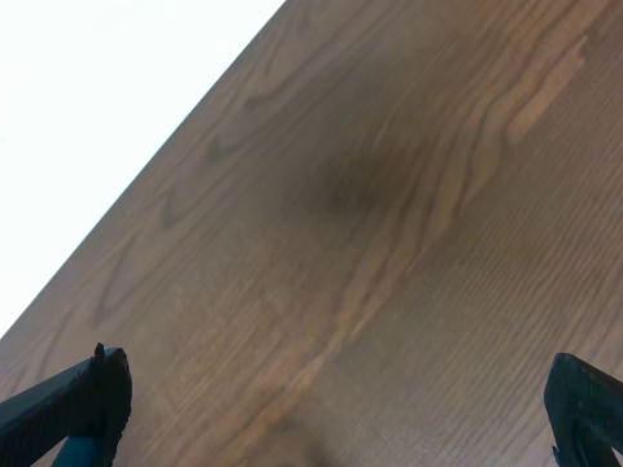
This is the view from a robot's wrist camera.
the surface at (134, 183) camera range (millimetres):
544
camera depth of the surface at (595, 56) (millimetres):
351
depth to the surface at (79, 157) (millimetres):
485
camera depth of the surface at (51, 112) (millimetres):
440
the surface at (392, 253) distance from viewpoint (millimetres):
375
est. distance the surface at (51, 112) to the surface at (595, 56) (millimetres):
521
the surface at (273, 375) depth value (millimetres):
388
